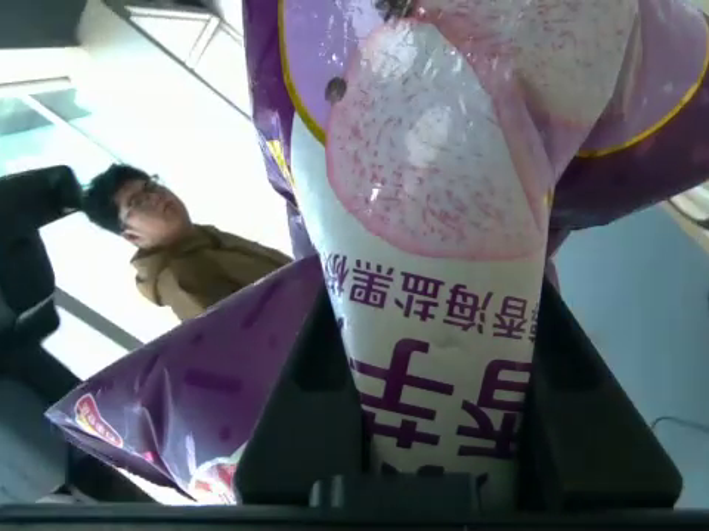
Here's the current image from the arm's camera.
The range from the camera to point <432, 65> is 0.073 m.
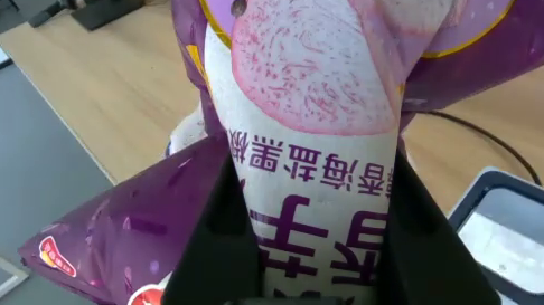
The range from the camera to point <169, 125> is 0.566 m.
